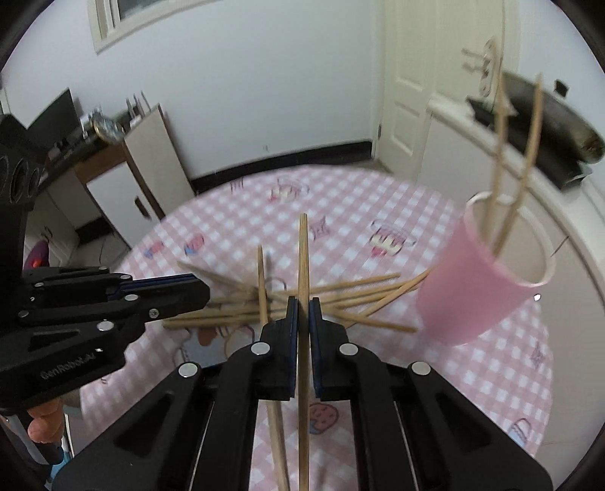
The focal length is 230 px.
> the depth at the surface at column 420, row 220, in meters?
0.258 meters
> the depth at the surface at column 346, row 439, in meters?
0.128 meters
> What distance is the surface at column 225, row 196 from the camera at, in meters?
0.318 meters
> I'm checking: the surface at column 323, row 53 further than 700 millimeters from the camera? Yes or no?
yes
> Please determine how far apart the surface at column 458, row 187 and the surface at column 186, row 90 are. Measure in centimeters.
141.3 centimeters
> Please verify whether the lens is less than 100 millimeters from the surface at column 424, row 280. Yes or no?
no
